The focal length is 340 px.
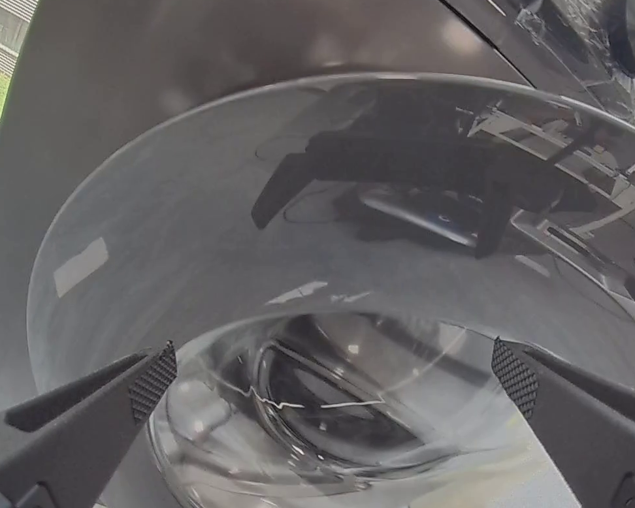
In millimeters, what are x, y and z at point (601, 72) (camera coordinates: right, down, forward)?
(171, -99, 143)

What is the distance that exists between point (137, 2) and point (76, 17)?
0.109ft

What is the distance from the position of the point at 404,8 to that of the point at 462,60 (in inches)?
1.58

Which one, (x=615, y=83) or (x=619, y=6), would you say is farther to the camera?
(x=615, y=83)

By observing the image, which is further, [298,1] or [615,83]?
[615,83]

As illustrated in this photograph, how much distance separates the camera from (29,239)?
17.1 cm

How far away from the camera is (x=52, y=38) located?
11.6 centimetres

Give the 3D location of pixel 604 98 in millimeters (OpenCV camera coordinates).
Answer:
(180, -87, 154)

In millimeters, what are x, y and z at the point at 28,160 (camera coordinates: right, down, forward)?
(-160, -42, 148)

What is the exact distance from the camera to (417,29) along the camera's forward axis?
13.1cm

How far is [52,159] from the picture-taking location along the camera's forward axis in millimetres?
149

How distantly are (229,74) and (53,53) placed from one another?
9.2 centimetres

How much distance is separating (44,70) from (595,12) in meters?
0.302

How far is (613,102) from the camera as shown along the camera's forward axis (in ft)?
0.509

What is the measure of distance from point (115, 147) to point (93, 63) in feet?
0.141

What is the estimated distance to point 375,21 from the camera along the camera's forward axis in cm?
12.8

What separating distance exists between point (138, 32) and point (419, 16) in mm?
132

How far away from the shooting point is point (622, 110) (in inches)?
6.22

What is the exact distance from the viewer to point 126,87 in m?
0.135

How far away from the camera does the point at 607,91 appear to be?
0.151 metres
